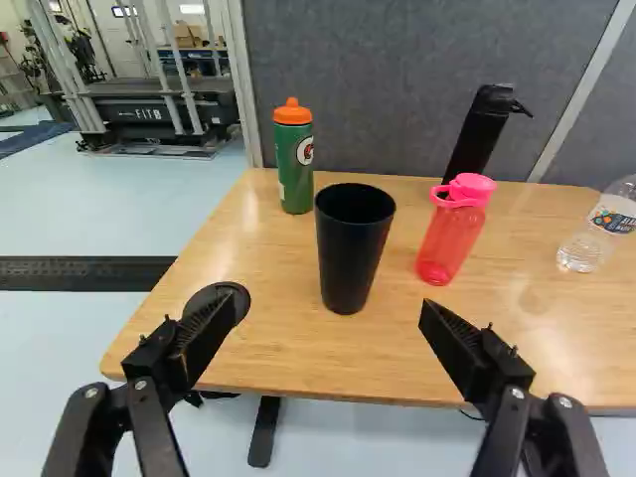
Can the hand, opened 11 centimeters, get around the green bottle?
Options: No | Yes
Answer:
Yes
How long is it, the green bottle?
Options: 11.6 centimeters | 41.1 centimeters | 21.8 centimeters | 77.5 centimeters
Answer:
21.8 centimeters
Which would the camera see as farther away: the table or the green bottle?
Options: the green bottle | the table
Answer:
the green bottle
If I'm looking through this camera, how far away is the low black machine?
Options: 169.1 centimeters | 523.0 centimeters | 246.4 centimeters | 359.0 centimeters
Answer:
246.4 centimeters
